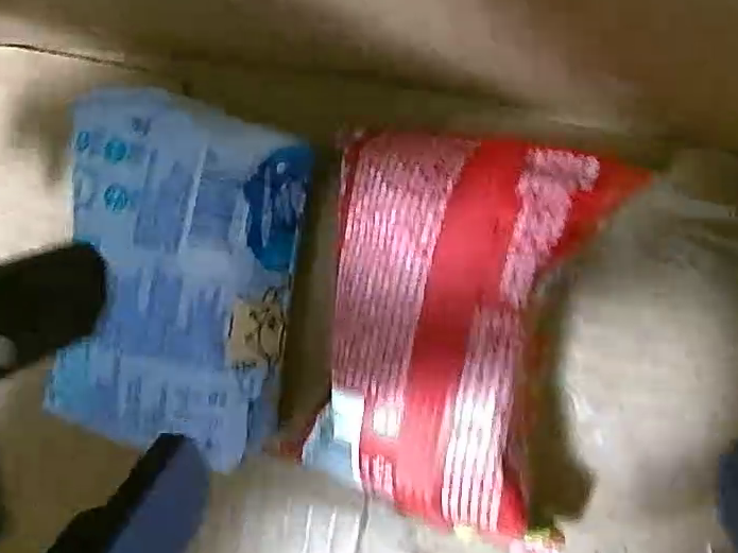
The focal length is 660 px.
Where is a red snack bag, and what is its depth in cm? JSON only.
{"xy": [455, 229], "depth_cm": 15.6}
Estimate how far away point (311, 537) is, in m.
0.21
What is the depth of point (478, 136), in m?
0.19
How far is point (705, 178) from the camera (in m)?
0.18
